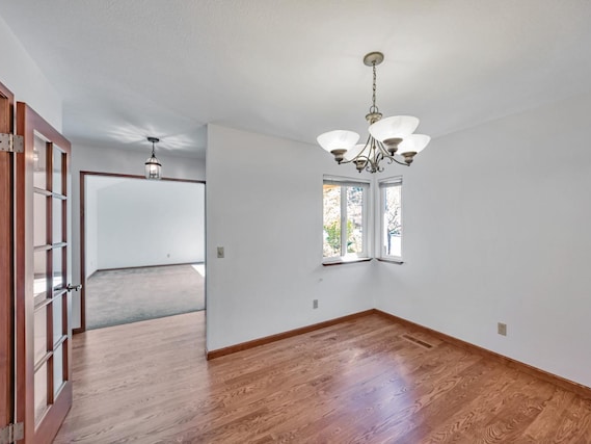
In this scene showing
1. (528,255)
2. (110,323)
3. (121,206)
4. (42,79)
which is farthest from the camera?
(121,206)

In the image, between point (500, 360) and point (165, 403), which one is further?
point (500, 360)

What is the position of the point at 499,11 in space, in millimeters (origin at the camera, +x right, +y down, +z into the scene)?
(981, -1009, 1230)

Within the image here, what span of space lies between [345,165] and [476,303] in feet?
7.28

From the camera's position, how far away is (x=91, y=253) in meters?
7.07

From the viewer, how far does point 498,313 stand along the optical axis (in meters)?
2.54

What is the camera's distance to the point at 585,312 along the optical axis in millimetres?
2015

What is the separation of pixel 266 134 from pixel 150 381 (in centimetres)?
267

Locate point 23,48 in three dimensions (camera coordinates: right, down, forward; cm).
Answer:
(-154, -99, 157)

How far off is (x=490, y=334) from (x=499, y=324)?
139 millimetres

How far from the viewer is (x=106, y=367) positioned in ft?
8.64

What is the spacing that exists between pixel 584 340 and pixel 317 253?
2.53 metres

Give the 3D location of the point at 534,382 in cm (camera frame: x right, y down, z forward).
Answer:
(208, 139, 221)

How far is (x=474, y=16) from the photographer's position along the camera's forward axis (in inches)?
49.6

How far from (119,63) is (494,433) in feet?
11.2

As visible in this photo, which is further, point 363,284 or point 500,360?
point 363,284

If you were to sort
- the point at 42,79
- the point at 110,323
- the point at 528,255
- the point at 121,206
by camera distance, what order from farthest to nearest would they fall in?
the point at 121,206, the point at 110,323, the point at 528,255, the point at 42,79

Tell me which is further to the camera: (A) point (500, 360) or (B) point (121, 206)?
(B) point (121, 206)

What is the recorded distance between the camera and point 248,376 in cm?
242

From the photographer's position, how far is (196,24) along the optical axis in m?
1.37

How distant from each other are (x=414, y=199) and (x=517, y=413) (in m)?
2.22

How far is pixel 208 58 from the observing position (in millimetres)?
1670

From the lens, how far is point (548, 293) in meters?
2.20
